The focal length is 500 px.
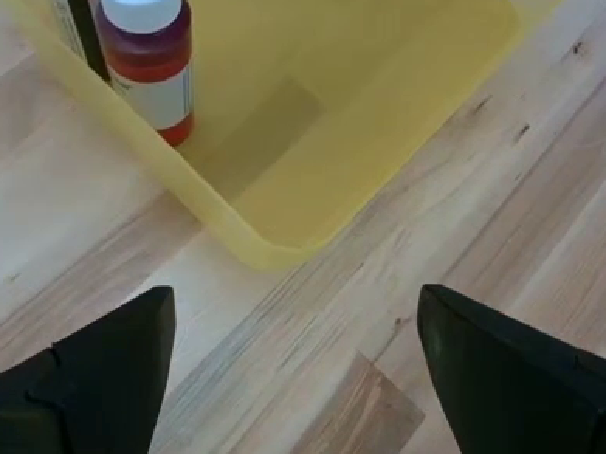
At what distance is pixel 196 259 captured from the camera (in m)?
0.229

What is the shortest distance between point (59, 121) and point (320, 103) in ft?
0.440

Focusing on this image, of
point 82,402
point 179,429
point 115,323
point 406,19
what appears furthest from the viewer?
point 406,19

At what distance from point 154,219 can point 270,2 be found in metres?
0.146

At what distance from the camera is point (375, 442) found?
0.721 ft

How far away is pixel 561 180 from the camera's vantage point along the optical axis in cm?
28.4

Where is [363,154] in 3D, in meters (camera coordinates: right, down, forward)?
(0.031, -0.038, 0.265)

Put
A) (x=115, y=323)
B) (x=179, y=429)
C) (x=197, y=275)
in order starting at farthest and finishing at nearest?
(x=197, y=275) → (x=179, y=429) → (x=115, y=323)

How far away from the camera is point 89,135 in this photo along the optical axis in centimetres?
23.9

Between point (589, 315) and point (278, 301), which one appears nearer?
point (278, 301)

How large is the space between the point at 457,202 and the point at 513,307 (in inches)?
2.29

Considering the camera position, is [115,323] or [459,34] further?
[459,34]

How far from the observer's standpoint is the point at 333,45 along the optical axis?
28.5 centimetres

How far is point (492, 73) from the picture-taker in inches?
11.80

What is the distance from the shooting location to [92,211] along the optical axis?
0.227 m

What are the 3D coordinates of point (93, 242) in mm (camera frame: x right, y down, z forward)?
(-96, 7, 222)

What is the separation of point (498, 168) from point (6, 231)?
0.817 feet

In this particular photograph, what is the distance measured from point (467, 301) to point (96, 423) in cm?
6.8

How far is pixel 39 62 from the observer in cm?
24.7

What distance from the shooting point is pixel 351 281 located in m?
0.241

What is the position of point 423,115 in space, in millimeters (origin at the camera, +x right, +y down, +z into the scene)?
(65, -61, 281)

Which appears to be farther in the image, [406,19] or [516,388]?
[406,19]

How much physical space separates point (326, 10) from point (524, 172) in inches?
5.64
